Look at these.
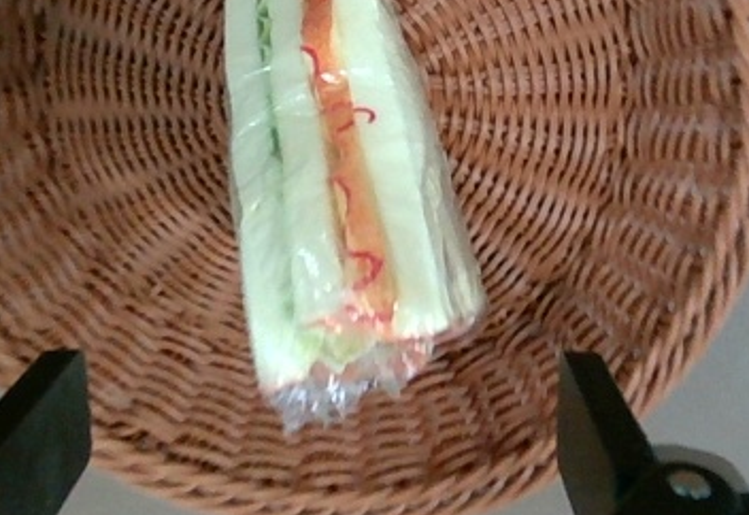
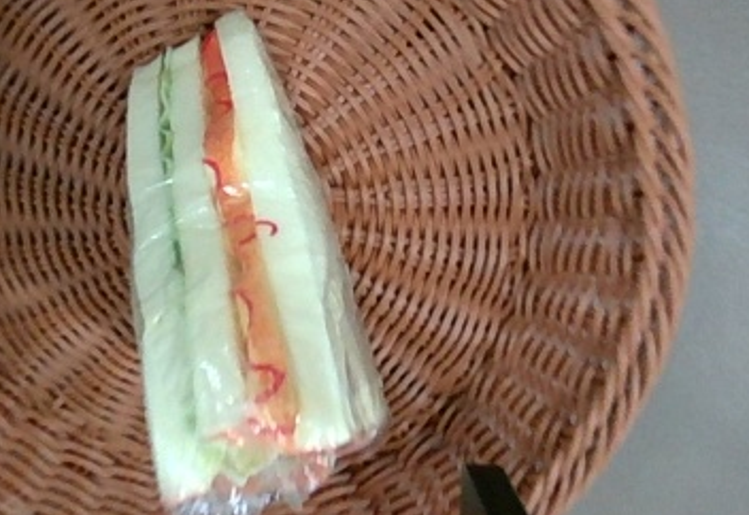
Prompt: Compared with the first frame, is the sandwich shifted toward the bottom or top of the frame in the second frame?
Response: Bottom.

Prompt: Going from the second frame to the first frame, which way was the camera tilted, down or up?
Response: Down.

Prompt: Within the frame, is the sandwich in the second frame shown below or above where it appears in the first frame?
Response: Below.

